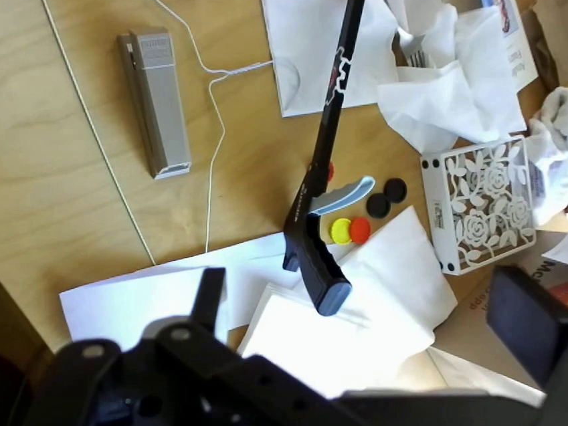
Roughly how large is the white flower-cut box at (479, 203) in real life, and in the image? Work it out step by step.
True size ≈ 15.4 cm
Opposite edges: (470, 146), (490, 262)
Size in the image = √((490 − 470)² + (262 − 146)²) = 118 px
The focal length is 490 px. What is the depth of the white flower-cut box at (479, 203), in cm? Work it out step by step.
Depth = focal length × true size ÷ size in the image = 490 × 15.4 ÷ 118 = 63.9 cm
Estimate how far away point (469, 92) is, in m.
0.601
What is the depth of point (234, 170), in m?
0.524
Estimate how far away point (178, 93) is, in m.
0.446
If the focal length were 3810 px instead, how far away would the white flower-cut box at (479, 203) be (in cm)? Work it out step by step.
Depth = focal length × true size ÷ size in the image = 3810 × 15.4 ÷ 118 = 497.2 cm
